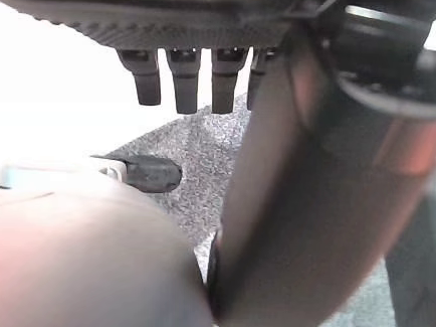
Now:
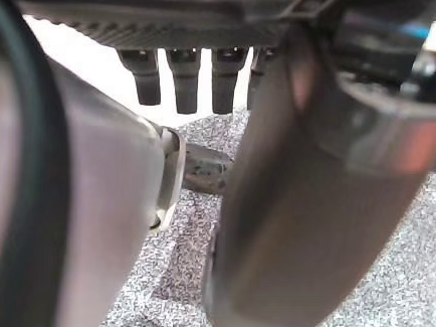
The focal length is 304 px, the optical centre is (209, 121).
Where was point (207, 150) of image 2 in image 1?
[155, 159]
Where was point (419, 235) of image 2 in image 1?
hidden
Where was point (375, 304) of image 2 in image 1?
hidden
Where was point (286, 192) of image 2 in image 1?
on the gripper
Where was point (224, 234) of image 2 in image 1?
on the gripper
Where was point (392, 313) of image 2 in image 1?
hidden
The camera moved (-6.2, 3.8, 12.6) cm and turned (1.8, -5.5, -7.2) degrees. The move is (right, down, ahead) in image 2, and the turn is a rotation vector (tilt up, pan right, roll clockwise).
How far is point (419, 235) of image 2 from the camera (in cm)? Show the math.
Same point in image 1: hidden, so can't triangulate
Depth ≈ 49.6 cm
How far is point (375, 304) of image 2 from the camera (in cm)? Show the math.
Same point in image 1: hidden, so can't triangulate
Depth ≈ 46.9 cm
